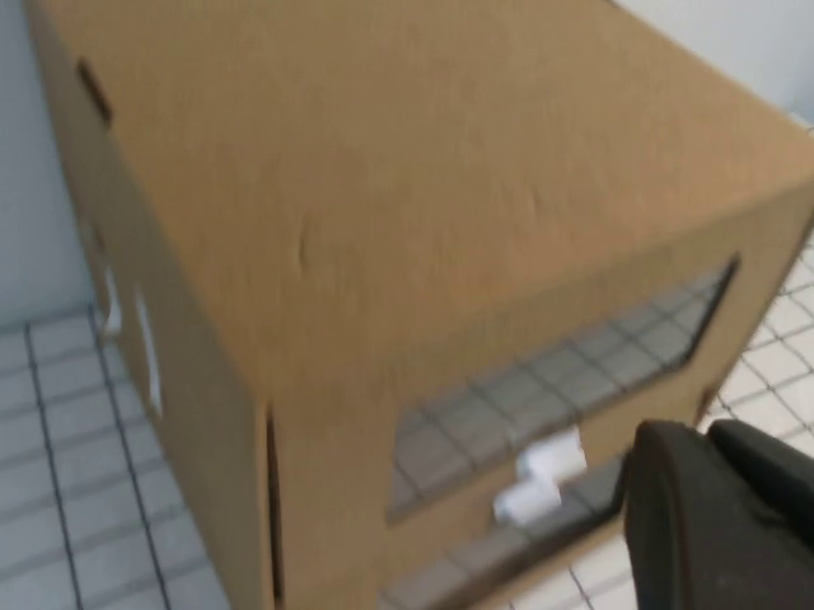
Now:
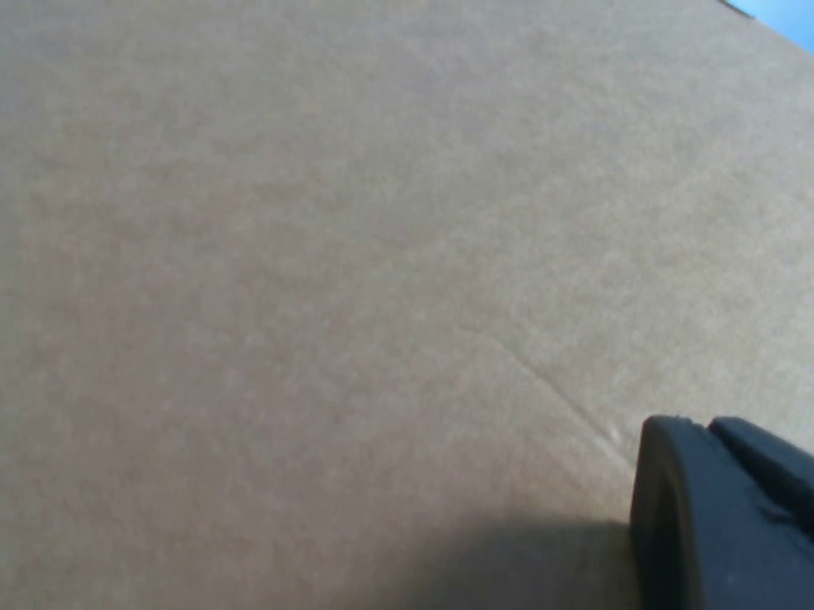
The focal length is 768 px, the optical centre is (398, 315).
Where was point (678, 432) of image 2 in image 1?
on the gripper
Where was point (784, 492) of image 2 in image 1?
on the gripper
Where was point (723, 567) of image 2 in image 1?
on the gripper
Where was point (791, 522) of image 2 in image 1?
on the gripper
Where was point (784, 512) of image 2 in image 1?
on the gripper
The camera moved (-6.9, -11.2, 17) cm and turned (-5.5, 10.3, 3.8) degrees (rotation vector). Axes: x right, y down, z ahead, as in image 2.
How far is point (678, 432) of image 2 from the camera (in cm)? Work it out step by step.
Same point in image 1: it moves with the camera, so can't triangulate
Depth by eye ~ 10.8 cm
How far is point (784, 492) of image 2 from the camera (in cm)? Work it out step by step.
Same point in image 1: it moves with the camera, so can't triangulate
Depth by eye ~ 9.0 cm
